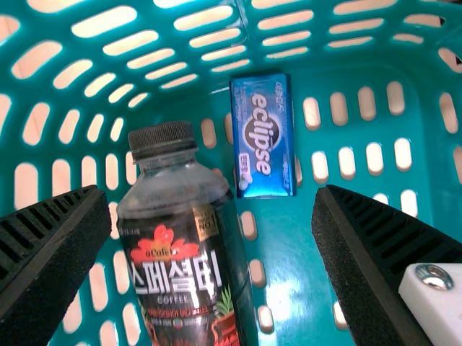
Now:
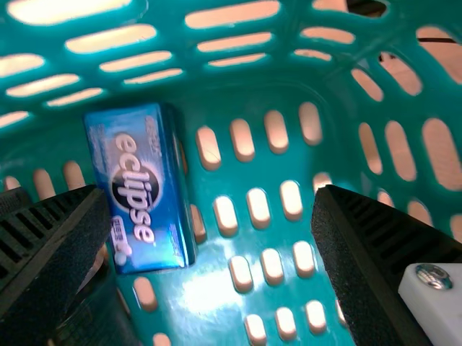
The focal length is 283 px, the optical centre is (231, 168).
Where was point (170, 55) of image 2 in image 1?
[309, 34]
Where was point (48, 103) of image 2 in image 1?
[212, 69]
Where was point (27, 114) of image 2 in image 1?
[196, 77]
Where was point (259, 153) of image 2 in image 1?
[351, 120]
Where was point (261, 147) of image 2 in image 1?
[354, 115]
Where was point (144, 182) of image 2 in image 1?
[268, 129]
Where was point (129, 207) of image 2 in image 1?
[255, 147]
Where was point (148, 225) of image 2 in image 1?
[267, 161]
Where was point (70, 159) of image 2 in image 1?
[208, 117]
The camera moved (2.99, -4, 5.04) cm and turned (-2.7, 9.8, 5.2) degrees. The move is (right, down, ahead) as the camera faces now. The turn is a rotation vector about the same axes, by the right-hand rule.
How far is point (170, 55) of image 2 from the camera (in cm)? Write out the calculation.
Same point in image 1: (309, 34)
Lens distortion: small
Without the rotation = (309, 34) rotated by (2.7, -9.8, -5.2) degrees = (247, 17)
Parallax in x = 247 − 170 = 77 px
Pixels from centre = 247 − 231 = 16 px
Depth = (focal length × move right − pixels from centre × move ahead) ÷ parallax = (283 × 2.99 − 16 × 5.04) ÷ 77 = (846.17 − 80.64) ÷ 77 = 765.53 ÷ 77 = 9.9 cm
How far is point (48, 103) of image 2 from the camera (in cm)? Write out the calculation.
Same point in image 1: (212, 69)
Lens distortion: small
Without the rotation = (212, 69) rotated by (2.7, -9.8, -5.2) degrees = (151, 55)
Parallax in x = 151 − 48 = 103 px
Pixels from centre = 151 − 231 = -80 px
Depth = (focal length × move right − pixels from centre × move ahead) ÷ parallax = (283 × 2.99 − (-80) × 5.04) ÷ 103 = (846.17 − (-403.2)) ÷ 103 = 1249.37 ÷ 103 = 12.1 cm
